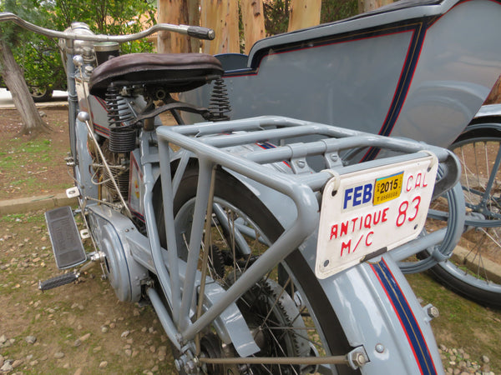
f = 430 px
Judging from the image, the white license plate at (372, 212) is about 19.5 cm long.
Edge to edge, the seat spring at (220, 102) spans 4.0 cm.
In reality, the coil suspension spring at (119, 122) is 5.2 cm wide.
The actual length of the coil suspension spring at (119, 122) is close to 14.3 cm.
